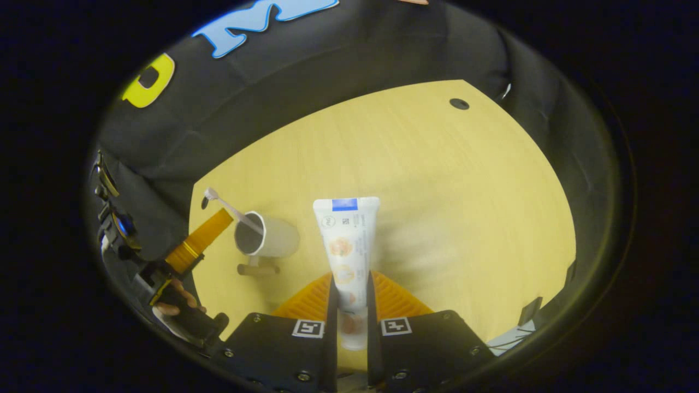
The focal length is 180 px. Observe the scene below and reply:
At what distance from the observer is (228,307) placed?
0.336 m

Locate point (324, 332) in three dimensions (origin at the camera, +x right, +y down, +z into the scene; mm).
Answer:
(-9, 61, 64)

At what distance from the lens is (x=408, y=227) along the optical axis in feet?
0.910

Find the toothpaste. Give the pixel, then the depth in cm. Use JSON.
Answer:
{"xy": [345, 245], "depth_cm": 10.7}

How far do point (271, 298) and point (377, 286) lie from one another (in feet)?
0.976

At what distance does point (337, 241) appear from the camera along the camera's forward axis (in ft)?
0.350

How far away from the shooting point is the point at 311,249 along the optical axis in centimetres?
31.8

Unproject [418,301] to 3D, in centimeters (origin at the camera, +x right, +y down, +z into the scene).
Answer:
(4.5, 6.1, 9.2)

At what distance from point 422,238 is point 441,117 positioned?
307 mm

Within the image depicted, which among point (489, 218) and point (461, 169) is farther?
point (461, 169)

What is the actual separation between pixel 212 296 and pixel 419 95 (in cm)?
85.2

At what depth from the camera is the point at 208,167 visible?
1.866ft

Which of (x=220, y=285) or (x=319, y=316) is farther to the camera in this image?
(x=220, y=285)

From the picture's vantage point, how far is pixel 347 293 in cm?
12.2

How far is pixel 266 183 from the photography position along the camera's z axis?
402mm

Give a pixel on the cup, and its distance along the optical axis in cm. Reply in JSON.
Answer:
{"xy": [267, 236], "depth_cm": 23.9}

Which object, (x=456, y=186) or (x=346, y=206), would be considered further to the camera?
(x=456, y=186)

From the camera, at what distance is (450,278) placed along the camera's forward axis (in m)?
0.231

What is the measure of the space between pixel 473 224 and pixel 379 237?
164 mm
